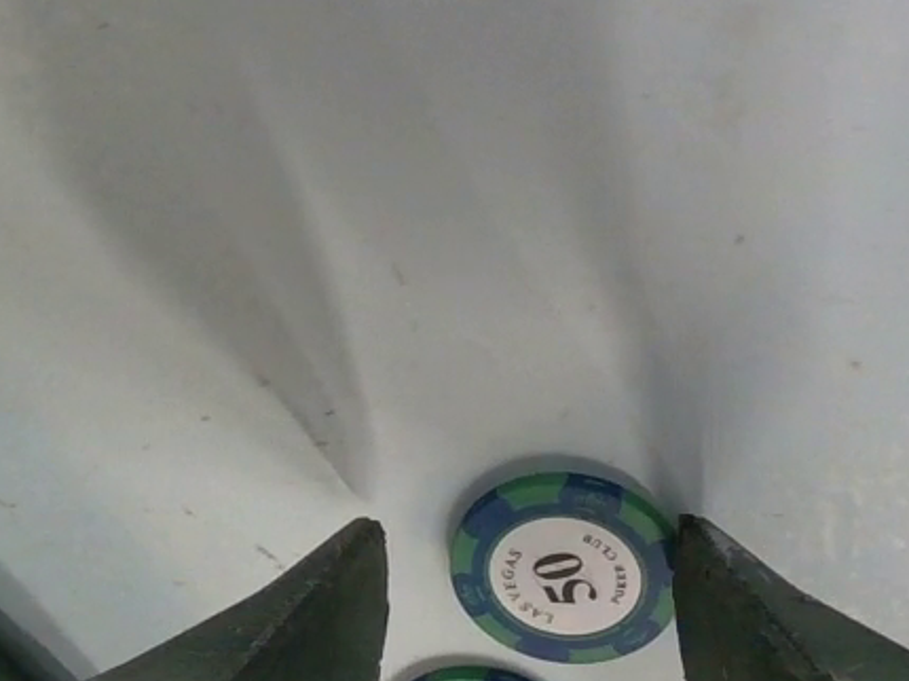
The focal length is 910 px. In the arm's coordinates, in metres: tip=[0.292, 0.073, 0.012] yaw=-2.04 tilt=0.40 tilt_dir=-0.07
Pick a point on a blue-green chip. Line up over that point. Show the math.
Blue-green chip: pixel (565, 536)
Going straight down, the gripper lands at: (530, 529)
Offset right in the picture ≈ 0.006 m
Offset up in the picture ≈ 0.000 m
Picture right, in the arm's axes = (cos(yaw), sin(yaw)) = (cos(-2.04), sin(-2.04)) = (-0.452, -0.892)
Picture up, in the arm's axes = (-sin(yaw), cos(yaw)) = (0.892, -0.452)
Move = offset right · picture right + offset up · picture up = 0.006 · (-0.452, -0.892) + 0.000 · (0.892, -0.452) = (-0.003, -0.005) m
Goal = tip + move = (0.292, 0.073) + (-0.003, -0.005) = (0.289, 0.068) m
Distance to move = √((-0.003)² + (-0.005)²) = 0.006 m
Lined up before the move (within 0.02 m)? 0.006 < 0.02, so yes
